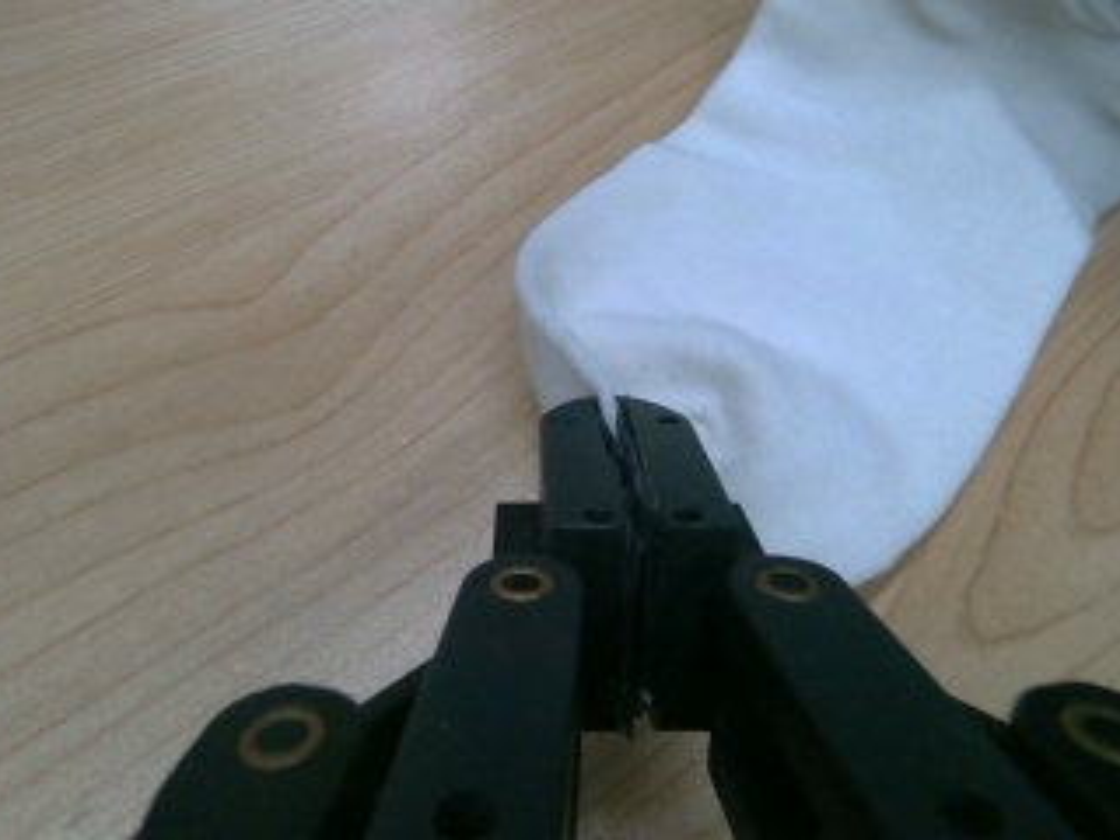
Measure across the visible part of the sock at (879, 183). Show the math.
True span: about 8.1 cm
Endpoints: (729, 66), (1051, 318)
Span in pixels = sqrt((1051 - 729)^2 + (318 - 66)^2) = 409 px
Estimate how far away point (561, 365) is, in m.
0.107
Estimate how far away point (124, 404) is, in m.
0.123
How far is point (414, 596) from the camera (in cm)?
10.9
